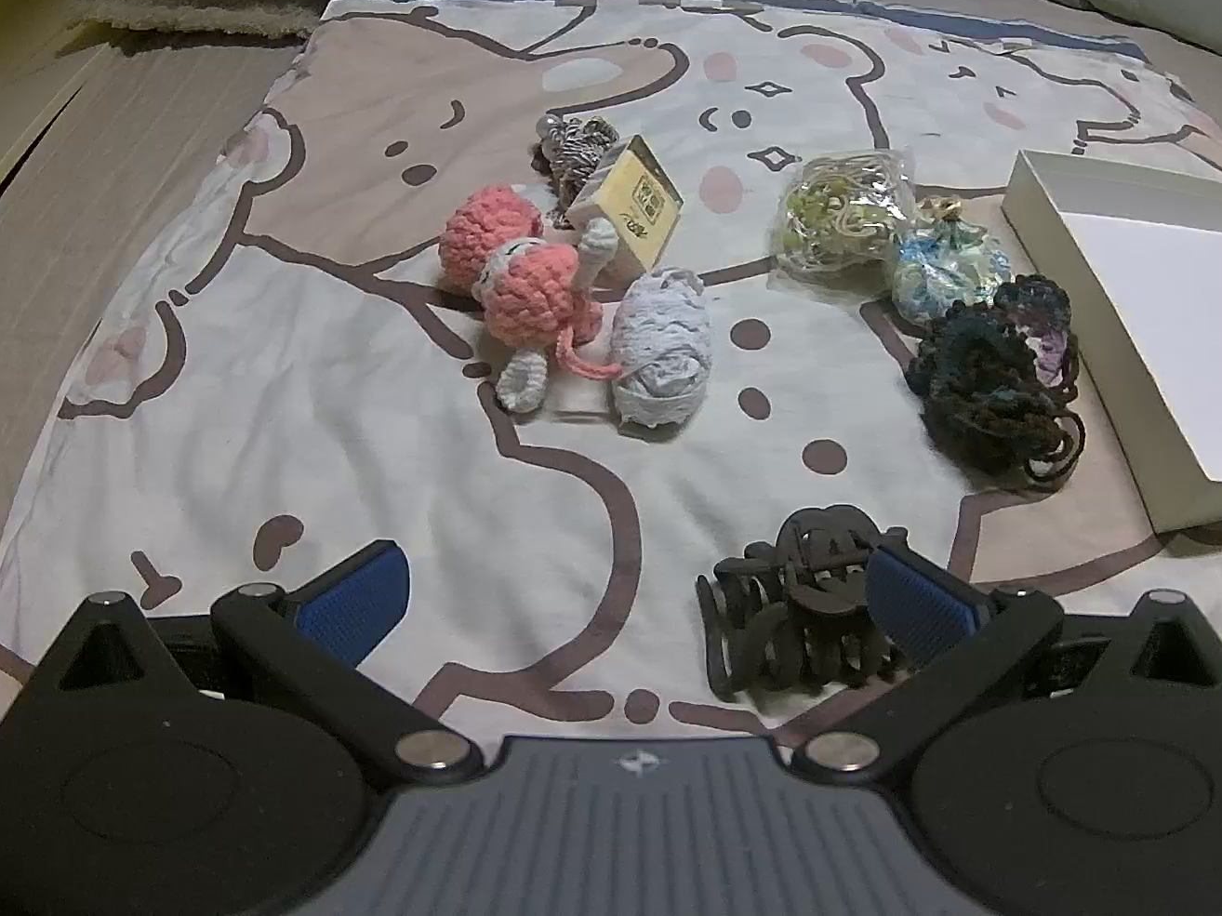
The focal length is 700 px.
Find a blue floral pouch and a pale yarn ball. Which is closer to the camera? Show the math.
Blue floral pouch: at (949, 270), depth ~ 35.1 cm
Pale yarn ball: at (659, 357), depth ~ 30.8 cm
Comparison: 30.8 < 35.1
Closer to the camera: pale yarn ball
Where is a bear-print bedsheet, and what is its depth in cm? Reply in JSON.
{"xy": [361, 415], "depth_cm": 32.2}
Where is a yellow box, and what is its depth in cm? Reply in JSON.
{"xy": [630, 205], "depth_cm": 36.9}
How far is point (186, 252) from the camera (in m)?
0.373
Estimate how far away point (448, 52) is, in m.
0.551
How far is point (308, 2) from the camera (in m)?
0.610
